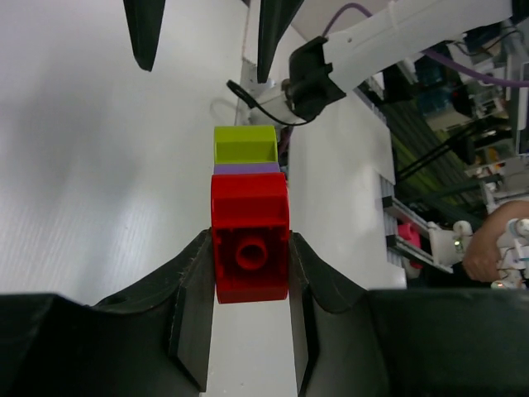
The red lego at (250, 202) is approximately 3 cm in width.
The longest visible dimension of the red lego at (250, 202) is 6 cm.
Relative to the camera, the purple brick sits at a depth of 15 cm.
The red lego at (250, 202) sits 13 cm from the camera.
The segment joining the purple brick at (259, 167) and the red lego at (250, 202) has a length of 3 cm.
